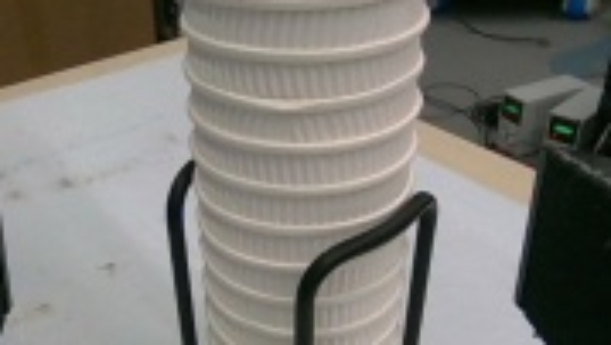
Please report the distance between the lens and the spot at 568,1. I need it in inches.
118 in

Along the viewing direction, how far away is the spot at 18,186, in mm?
532 mm

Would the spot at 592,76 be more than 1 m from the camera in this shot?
Yes

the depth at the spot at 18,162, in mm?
565 mm

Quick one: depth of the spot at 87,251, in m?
0.46 m

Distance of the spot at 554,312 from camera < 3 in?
No

